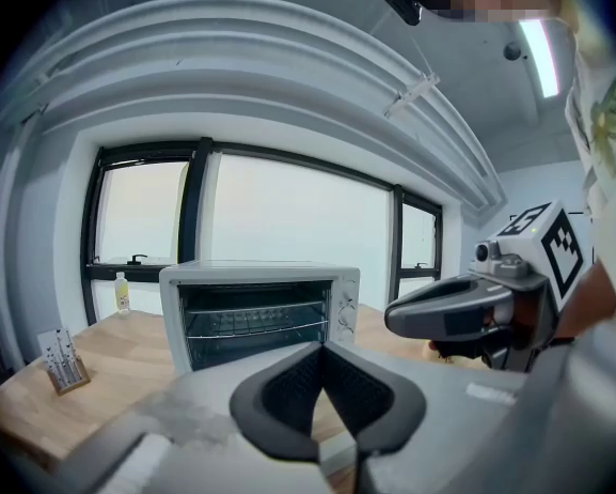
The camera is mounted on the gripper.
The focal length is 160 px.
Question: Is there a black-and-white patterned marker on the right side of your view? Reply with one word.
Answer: Yes

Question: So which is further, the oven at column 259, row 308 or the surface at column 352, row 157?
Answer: the surface at column 352, row 157

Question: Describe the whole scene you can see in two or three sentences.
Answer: A white toaster oven sits on a light wooden surface in front of wide windows with dark frames. A small bottle and a little card on a wooden stand are to its left, and another gripper with a black-and-white marker cube is on the right. Dark gripper jaws are at the bottom centre, and white pipes run along the wall above the windows.

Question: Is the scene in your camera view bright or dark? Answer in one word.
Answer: Bright

